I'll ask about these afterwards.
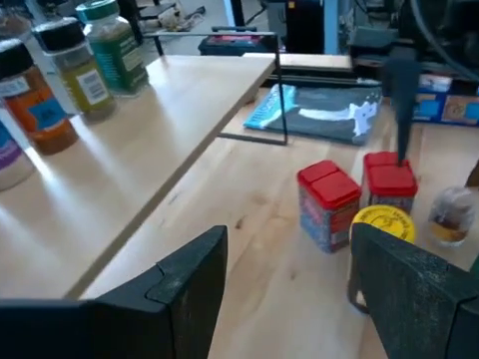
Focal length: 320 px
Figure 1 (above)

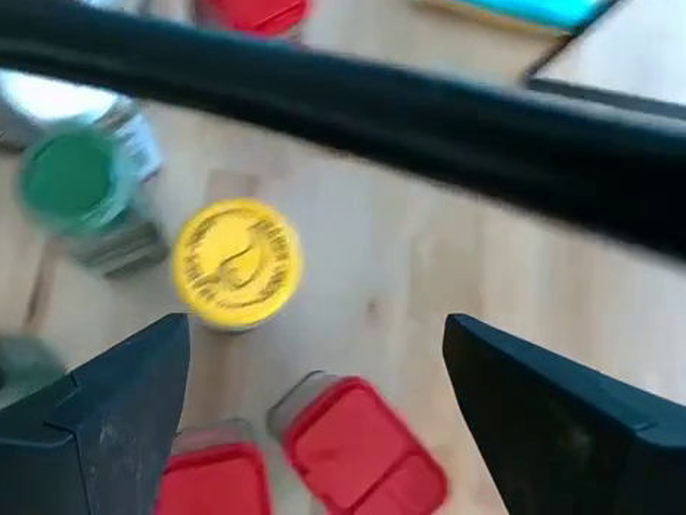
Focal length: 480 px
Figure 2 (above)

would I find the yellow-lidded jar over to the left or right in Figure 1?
right
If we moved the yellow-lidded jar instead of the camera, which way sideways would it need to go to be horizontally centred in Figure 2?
right
